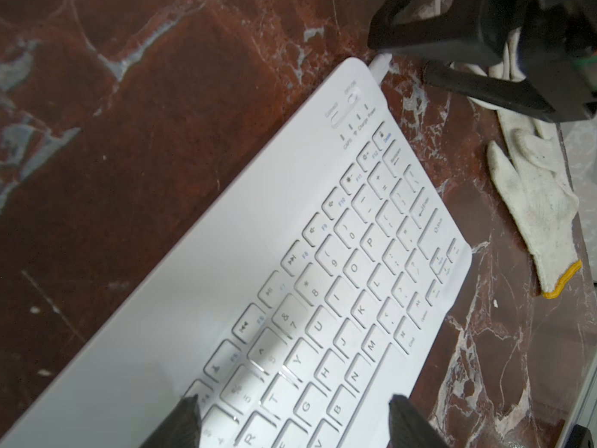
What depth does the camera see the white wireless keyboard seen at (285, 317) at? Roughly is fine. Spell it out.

Thirteen centimetres.

